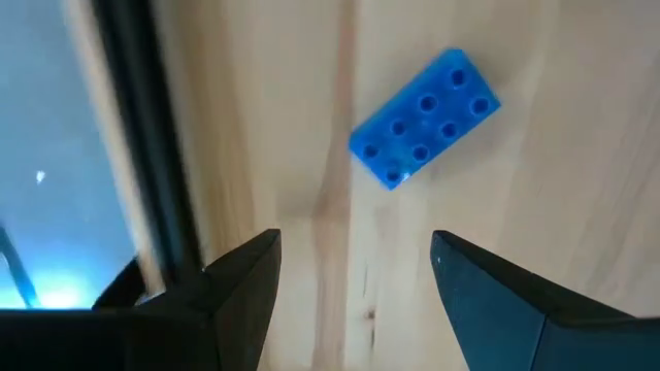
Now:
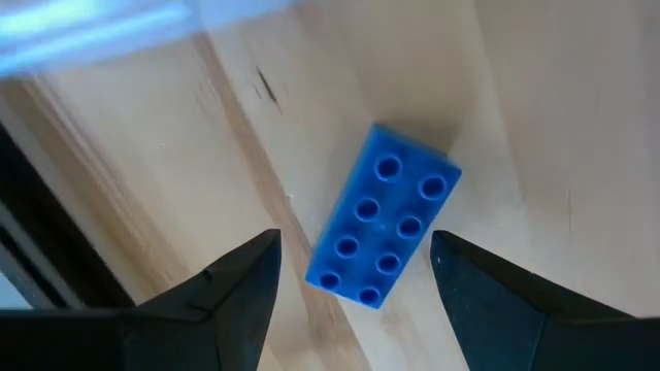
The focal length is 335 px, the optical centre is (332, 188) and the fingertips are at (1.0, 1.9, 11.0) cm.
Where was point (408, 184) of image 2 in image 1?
[465, 97]
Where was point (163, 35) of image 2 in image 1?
out of view
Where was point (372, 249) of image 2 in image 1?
[414, 138]
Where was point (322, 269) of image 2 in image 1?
[370, 140]
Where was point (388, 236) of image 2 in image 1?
[431, 131]
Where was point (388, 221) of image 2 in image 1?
[437, 119]
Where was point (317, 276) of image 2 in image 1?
[362, 144]
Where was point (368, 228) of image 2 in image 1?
[421, 119]
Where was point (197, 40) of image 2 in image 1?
out of view
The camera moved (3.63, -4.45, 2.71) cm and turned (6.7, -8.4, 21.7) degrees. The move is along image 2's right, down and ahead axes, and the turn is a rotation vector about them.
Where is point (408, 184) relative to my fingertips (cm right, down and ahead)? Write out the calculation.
In image 1: (465, 97)
Lens distortion: small
Without the rotation = (465, 97) rotated by (-6.7, 8.4, -21.7) degrees = (480, 80)
Disparity in y = 80 - 184 = -104 px
Pixels from centre = 80 - 188 = -108 px
Depth = (focal length * move down - pixels from centre * move ahead) / disparity = (335 * (-4.45) - (-108) * 2.71) / (-104) = (-1490.75 - (-292.68)) / (-104) = -1198.07 / (-104) = 11.5 cm
Right of the camera = (x - centre x) * depth / focal length = (408 - 332) * 11.5 / 335 = 2.6 cm
Down from the camera = (y - centre y) * depth / focal length = (184 - 188) * 11.5 / 335 = -0.1 cm
From the fingertips = (right, down, depth) - fingertips = (2.6, -0.1, 11.5) - (1.0, 1.9, 11.0) = (1.6, -2.0, 0.5) cm
Between the fingers? maybe
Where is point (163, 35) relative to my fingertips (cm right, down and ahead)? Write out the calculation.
In image 1: out of view, so can't triangulate
Depth ≈ 11.9 cm
Right of the camera = (x - centre x) * depth / focal length = (163 - 332) * 11.9 / 335 = -6.0 cm
Down from the camera = (y - centre y) * depth / focal length = (35 - 188) * 11.9 / 335 = -5.4 cm
From the fingertips = (right, down, depth) - fingertips = (-6.0, -5.4, 11.9) - (1.0, 1.9, 11.0) = (-7.0, -7.3, 0.9) cm
Between the fingers? no
